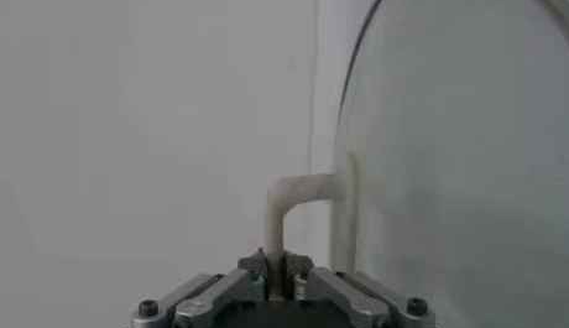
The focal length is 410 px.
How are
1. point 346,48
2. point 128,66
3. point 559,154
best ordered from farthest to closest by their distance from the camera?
point 128,66
point 346,48
point 559,154

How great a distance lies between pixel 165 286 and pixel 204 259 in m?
0.06

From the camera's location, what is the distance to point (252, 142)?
19.89 inches

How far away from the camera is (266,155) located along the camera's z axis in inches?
20.09

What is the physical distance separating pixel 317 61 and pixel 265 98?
0.08 m

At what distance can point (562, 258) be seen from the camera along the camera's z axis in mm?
158

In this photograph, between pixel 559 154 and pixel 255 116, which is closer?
pixel 559 154

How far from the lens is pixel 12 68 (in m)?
0.44

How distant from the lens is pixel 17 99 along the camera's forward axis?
44.1 cm

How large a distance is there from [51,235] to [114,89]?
7.45 inches

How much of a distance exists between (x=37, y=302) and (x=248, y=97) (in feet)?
1.17

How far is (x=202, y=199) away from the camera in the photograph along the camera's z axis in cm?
49.6

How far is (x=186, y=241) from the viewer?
0.49 meters

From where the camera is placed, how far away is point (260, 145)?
50.8 centimetres

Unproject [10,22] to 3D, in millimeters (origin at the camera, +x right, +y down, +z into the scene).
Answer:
(-311, -160, 434)

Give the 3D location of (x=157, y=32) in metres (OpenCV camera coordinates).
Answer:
(-0.150, -0.155, 0.470)

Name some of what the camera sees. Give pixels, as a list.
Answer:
- cover (469, 171)
